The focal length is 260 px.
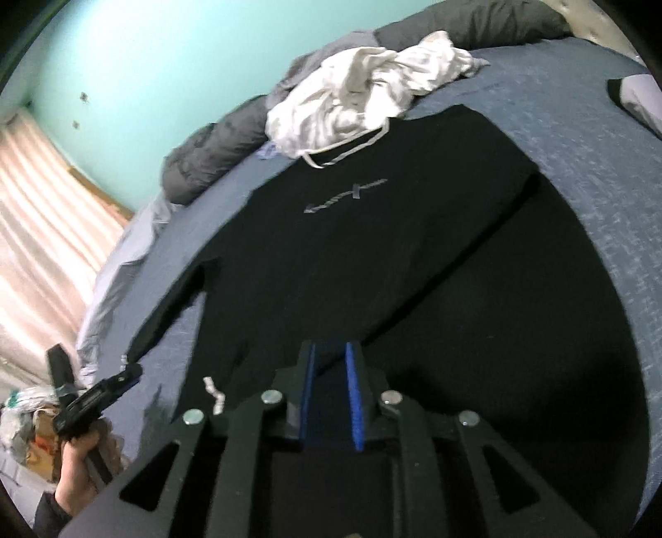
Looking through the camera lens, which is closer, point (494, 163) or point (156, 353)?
point (494, 163)

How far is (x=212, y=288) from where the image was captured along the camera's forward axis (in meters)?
0.357

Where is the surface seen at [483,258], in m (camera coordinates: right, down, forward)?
(0.113, -0.019, 0.162)

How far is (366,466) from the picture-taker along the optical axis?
132 mm

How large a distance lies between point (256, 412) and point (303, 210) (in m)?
0.301

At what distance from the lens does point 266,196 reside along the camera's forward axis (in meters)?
0.420

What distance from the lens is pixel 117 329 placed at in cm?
67.9

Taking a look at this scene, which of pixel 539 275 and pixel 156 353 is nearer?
pixel 539 275

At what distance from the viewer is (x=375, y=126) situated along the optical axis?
14.70 inches

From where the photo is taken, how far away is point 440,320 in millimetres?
159

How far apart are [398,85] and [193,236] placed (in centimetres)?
62.9

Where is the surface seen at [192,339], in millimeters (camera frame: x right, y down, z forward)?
(-209, 84, 343)

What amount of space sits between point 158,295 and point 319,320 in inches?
21.94

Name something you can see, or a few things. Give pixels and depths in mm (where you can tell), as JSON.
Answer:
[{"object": "curtain", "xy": [37, 215]}, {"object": "crumpled white garment", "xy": [364, 95], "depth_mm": 377}]

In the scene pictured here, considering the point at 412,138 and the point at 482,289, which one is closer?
the point at 482,289

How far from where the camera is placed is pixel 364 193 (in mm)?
280

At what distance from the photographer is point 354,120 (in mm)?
395

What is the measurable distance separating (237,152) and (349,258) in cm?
78.9
